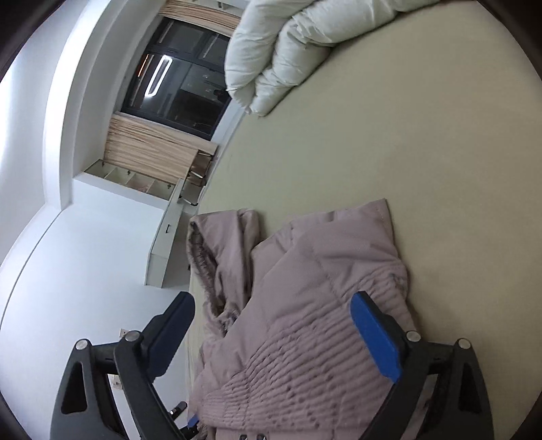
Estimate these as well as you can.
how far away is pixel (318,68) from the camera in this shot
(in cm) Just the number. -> 40.3
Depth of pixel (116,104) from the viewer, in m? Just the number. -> 1.705
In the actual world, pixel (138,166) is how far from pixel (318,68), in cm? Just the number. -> 275.8
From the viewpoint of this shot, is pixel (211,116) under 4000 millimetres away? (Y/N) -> Y
